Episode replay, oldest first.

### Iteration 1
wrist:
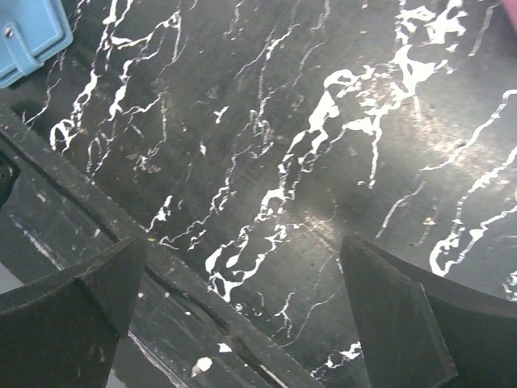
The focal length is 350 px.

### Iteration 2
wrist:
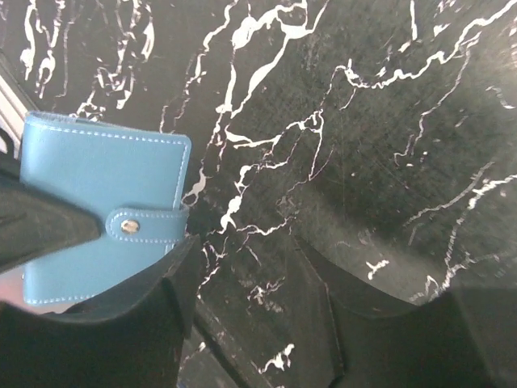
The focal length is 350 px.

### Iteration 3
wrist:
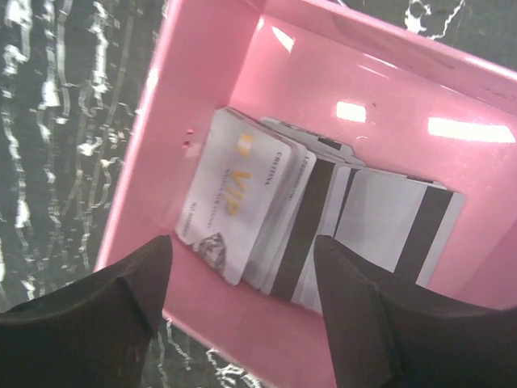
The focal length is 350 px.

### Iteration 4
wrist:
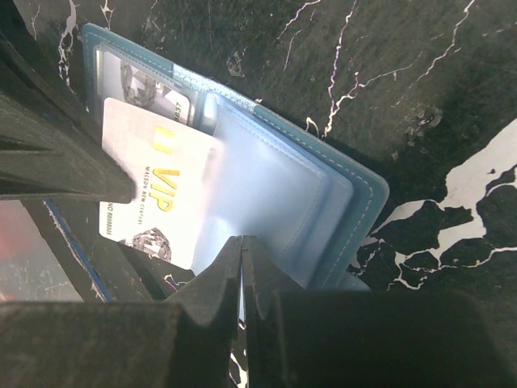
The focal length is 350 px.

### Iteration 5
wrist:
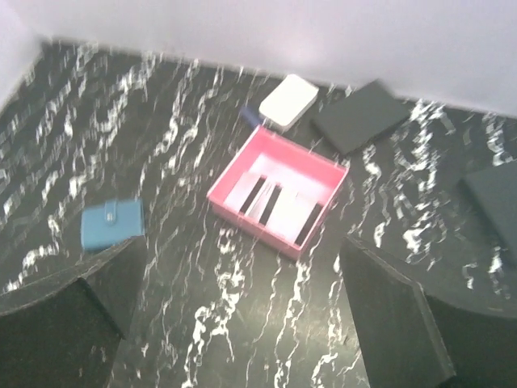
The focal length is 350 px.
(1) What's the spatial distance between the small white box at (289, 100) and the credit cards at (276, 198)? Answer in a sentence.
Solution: It comes to 20.7 cm.
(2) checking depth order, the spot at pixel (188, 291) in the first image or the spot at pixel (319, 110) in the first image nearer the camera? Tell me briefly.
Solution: The spot at pixel (319, 110) in the first image.
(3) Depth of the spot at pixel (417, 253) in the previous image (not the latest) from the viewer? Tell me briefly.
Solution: Estimated at 11.5 cm.
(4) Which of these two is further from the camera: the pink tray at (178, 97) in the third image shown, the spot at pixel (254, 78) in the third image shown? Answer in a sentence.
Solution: The spot at pixel (254, 78) in the third image shown is farther.
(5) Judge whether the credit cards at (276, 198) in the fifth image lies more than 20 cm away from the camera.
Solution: yes
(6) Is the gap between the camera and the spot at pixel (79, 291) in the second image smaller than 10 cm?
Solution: no
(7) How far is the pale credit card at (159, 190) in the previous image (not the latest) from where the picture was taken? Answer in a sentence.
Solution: The camera is 16.4 cm from the pale credit card at (159, 190) in the previous image (not the latest).
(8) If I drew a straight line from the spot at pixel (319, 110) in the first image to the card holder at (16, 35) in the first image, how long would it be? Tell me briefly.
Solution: Roughly 28.6 cm in a straight line.
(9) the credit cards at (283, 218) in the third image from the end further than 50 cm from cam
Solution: no
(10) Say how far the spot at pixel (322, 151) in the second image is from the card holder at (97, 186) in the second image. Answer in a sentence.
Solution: The distance is about 12.2 cm.
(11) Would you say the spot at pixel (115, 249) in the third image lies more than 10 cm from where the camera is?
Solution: yes
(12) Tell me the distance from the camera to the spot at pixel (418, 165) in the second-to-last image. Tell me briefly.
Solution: 10.7 cm or so.
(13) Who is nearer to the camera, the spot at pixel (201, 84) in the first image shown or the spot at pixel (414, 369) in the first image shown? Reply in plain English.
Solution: Going with the spot at pixel (414, 369) in the first image shown.
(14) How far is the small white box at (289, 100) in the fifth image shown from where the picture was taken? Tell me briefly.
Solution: Estimated at 68.4 cm.
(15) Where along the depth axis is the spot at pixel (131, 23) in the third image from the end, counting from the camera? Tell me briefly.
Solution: About 21.6 cm.
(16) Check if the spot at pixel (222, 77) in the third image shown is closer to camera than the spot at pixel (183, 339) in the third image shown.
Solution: yes
